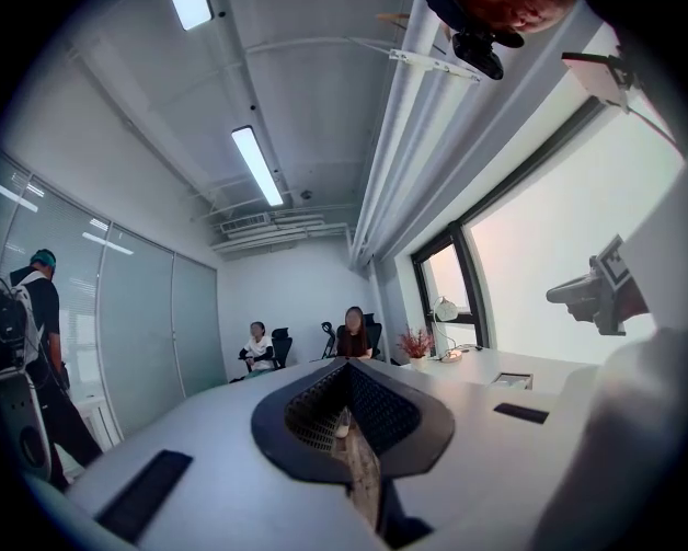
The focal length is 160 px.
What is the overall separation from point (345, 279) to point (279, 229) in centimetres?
158.2

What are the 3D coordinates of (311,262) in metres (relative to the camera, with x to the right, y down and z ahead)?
(-0.654, -0.267, 3.324)

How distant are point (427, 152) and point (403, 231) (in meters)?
1.099

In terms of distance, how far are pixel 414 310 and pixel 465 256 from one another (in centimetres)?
108.0

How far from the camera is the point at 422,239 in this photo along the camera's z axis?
1.715 meters

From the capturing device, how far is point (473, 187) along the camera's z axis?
0.856 meters

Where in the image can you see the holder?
(512, 380)

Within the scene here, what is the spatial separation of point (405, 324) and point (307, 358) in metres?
1.939

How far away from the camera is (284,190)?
8.468ft

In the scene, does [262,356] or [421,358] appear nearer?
[421,358]

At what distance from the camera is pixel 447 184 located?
1021 millimetres

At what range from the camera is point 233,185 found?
7.686 feet

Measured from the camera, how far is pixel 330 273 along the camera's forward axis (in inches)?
129.85

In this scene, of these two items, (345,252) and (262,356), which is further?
(345,252)

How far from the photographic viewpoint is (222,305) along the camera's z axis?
9.550ft

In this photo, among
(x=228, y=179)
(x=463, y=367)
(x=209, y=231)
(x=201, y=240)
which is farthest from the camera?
(x=209, y=231)

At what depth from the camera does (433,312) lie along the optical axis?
6.508 ft

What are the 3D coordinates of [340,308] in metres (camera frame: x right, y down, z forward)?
(-0.075, 0.633, 3.149)
